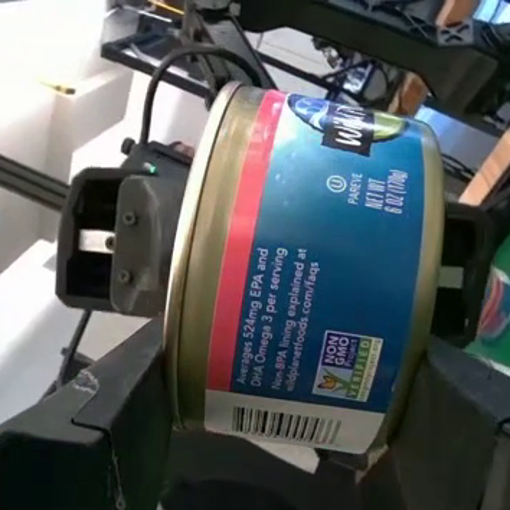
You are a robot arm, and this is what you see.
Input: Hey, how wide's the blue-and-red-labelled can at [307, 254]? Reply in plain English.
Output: roughly 4.3cm
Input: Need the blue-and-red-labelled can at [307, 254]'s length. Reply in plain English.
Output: Roughly 6.5cm at its longest.
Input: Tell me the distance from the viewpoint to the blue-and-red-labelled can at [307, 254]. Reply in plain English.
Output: I'd estimate 7.5cm.
